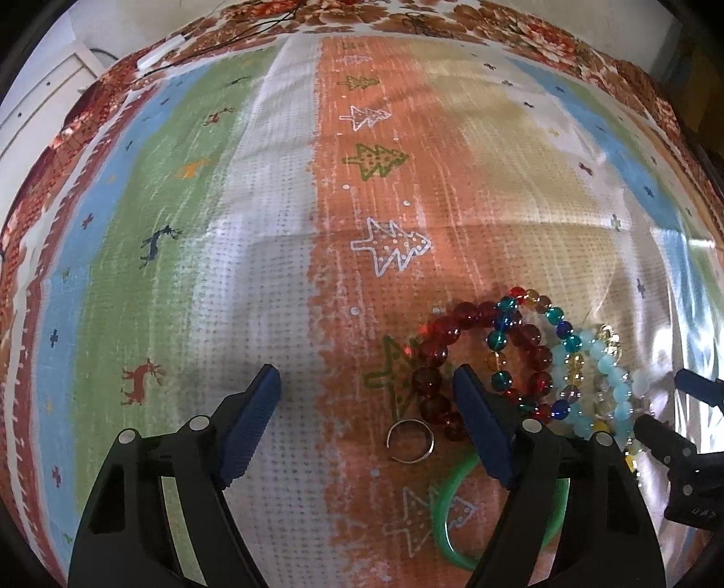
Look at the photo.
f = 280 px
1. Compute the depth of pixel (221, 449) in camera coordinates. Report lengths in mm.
59 mm
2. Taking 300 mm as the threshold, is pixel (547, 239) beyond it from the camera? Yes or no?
no
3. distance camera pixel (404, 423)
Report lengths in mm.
109 mm
